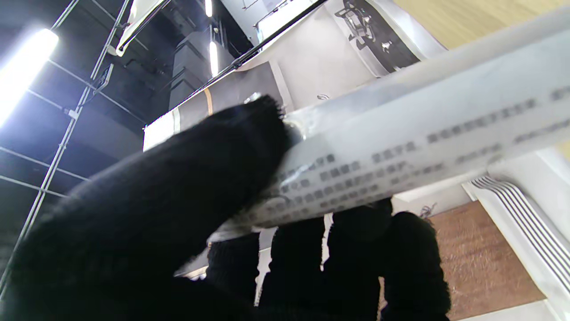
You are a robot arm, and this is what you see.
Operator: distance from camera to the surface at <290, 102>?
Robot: about 845 mm
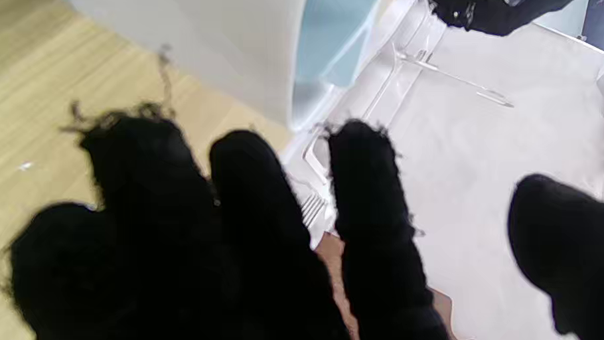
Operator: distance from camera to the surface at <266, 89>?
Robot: about 124 mm
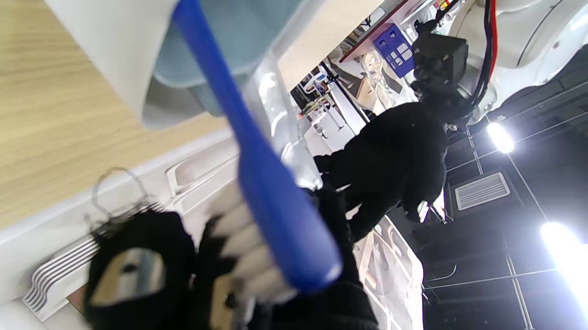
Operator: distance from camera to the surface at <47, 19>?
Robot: about 156 mm
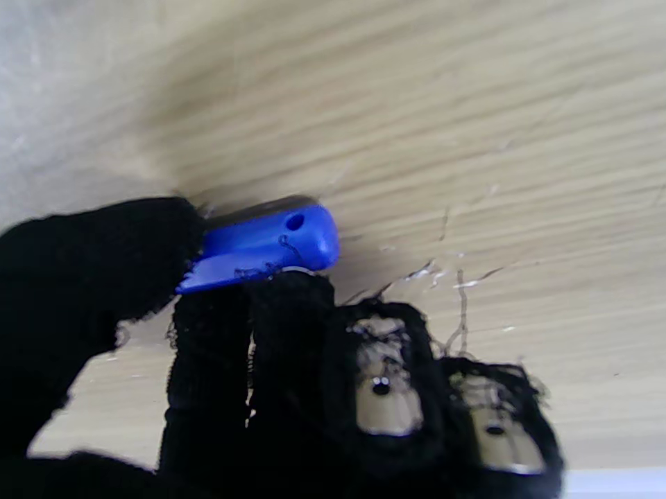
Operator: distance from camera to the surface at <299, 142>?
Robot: about 73 mm
